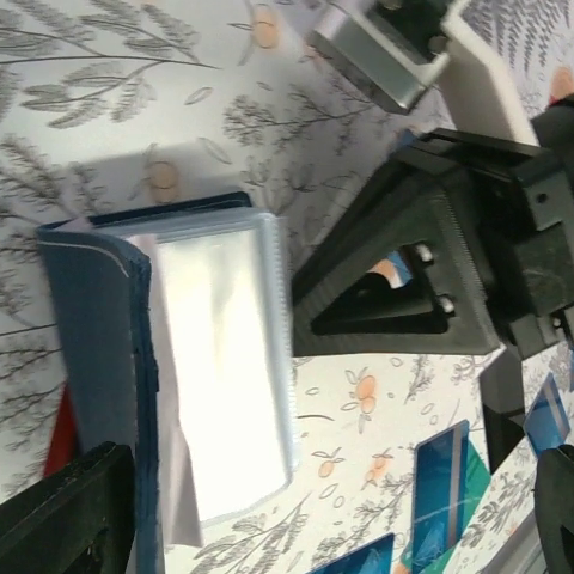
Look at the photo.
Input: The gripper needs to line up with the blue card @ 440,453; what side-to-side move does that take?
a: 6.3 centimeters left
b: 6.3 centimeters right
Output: b
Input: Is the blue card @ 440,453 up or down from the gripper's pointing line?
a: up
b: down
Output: b
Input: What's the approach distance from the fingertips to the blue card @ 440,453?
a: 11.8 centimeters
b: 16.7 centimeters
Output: b
